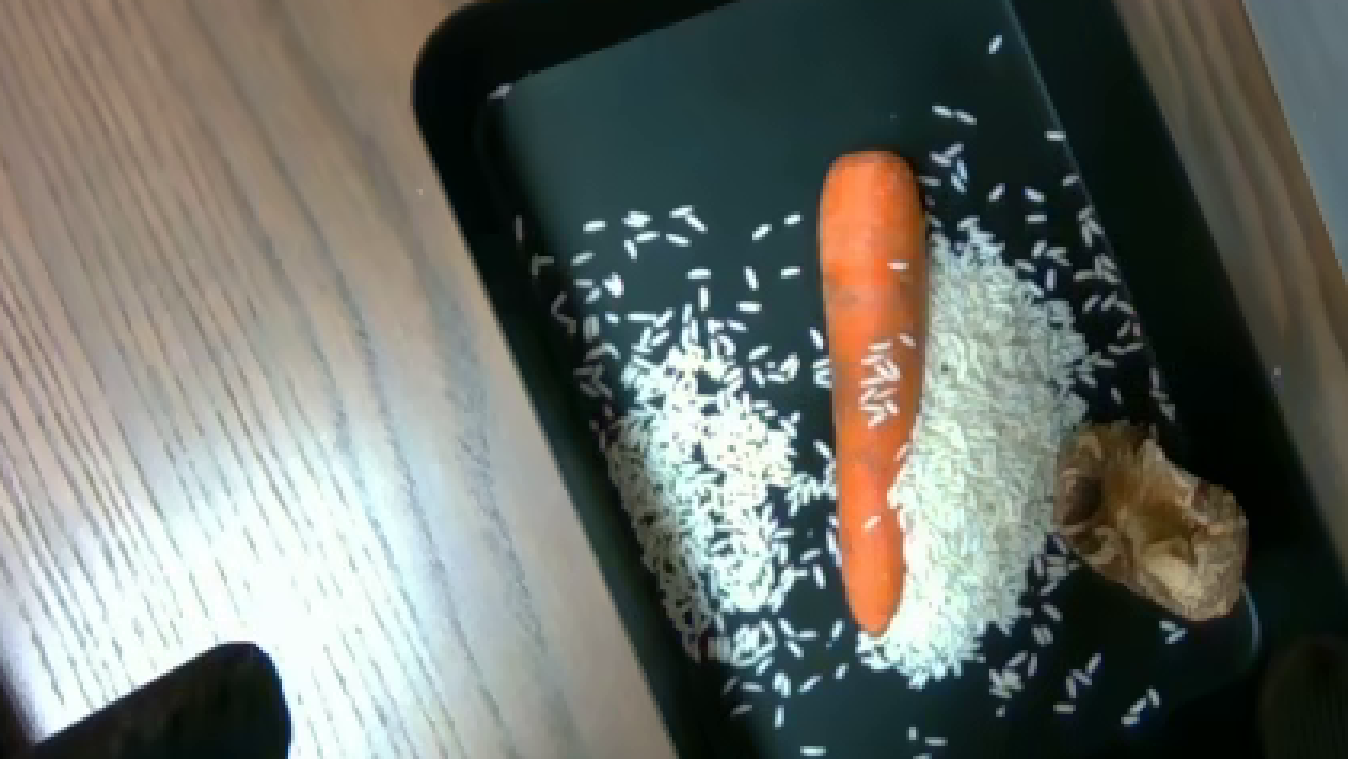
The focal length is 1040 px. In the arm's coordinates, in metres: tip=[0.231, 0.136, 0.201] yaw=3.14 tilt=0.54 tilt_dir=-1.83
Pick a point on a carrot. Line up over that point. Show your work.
Carrot: pixel (875, 225)
Going straight down, the gripper lands at: (666, 485)
Error right in the image ~ 0.056 m
Error up in the image ~ 0.074 m
Image right, in the arm's axes = (cos(yaw), sin(yaw)) = (cos(3.14), sin(3.14)) = (-1.000, 0.002)
Image up, in the arm's axes = (-sin(yaw), cos(yaw)) = (-0.002, -1.000)
Move = error right * image right + error up * image up = 0.056 * (-1.000, 0.002) + 0.074 * (-0.002, -1.000) = (-0.056, -0.074) m
Target = tip + move = (0.231, 0.136) + (-0.056, -0.074) = (0.175, 0.062) m
Length of the move = sqrt((-0.056)**2 + (-0.074)**2) = 0.093 m
Already lined up (within 0.02 m)? 0.093 >= 0.02, so no
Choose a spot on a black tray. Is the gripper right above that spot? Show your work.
Black tray: pixel (654, 84)
Going straight down, the gripper lands at: (666, 485)
Error right in the image ~ -0.005 m
Error up in the image ~ 0.118 m
Image right, in the arm's axes = (cos(yaw), sin(yaw)) = (cos(3.14), sin(3.14)) = (-1.000, 0.002)
Image up, in the arm's axes = (-sin(yaw), cos(yaw)) = (-0.002, -1.000)
Move = error right * image right + error up * image up = -0.005 * (-1.000, 0.002) + 0.118 * (-0.002, -1.000) = (0.005, -0.118) m
Target = tip + move = (0.231, 0.136) + (0.005, -0.118) = (0.236, 0.018) m
Length of the move = sqrt(0.005**2 + (-0.118)**2) = 0.118 m
Lined up (within 0.02 m)? 0.118 >= 0.02, so no
